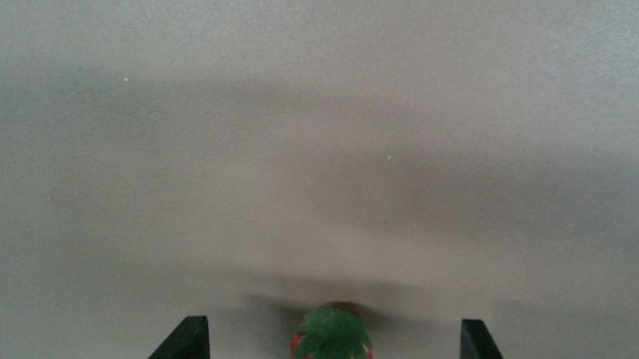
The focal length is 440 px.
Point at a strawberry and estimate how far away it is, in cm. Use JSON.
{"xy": [331, 347], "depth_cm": 15.1}
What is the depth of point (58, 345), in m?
0.18
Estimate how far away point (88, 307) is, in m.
0.18
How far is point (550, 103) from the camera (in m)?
0.16
